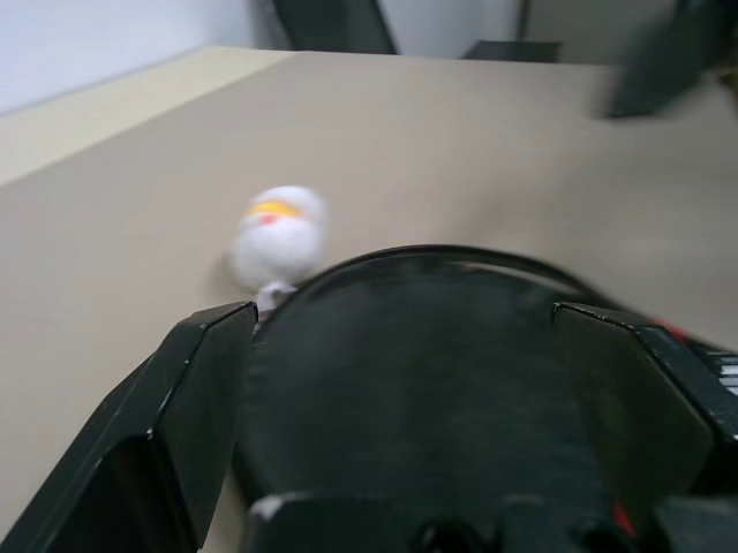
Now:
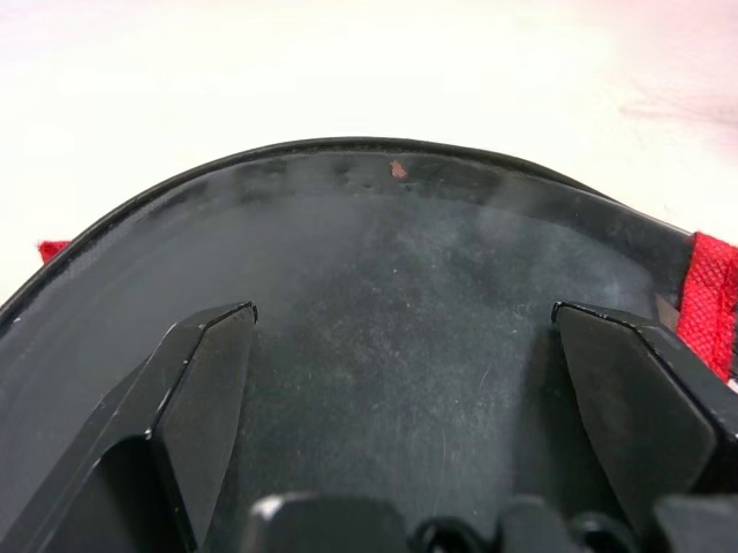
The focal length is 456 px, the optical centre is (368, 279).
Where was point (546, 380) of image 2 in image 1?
[566, 398]
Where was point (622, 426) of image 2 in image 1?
on the gripper
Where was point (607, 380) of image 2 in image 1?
on the gripper
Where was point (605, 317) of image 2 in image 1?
on the gripper
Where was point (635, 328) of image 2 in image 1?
on the gripper
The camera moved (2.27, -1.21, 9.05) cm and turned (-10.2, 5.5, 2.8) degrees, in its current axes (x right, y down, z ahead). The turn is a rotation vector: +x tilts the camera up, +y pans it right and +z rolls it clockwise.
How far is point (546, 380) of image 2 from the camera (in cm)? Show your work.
In image 1: (566, 398)
Lens distortion: small
Corrected for the turn = (566, 398) rotated by (10.2, -5.5, -2.8) degrees = (515, 304)
Disparity in y = 304 - 380 = -76 px
Pixels from centre = 304 - 279 = 25 px
Depth = (focal length * move down - pixels from centre * move ahead) / disparity = (456 * (-1.21) - 25 * 9.05) / (-76) = (-551.76 - 226.25) / (-76) = -778.01 / (-76) = 10.2 cm
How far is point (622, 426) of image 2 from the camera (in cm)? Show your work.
In image 1: it moves with the camera, so can't triangulate
Estimated depth: about 7.7 cm
